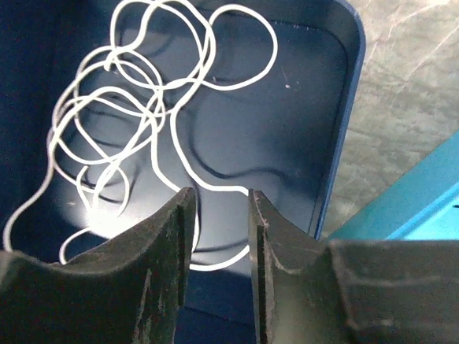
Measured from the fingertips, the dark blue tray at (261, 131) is 7 cm away.
